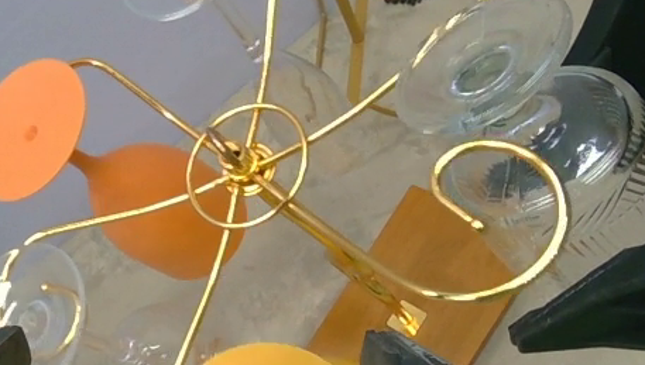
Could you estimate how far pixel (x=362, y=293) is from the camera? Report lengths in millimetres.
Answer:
Around 539 mm.
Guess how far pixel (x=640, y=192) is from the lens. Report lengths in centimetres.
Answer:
Around 21.4 cm.
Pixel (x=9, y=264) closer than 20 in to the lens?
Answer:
Yes.
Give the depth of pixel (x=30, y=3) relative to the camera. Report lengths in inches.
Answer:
Around 19.9 in.
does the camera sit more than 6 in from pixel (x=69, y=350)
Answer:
Yes.
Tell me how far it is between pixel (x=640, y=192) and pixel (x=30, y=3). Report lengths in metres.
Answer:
Around 0.483 m.
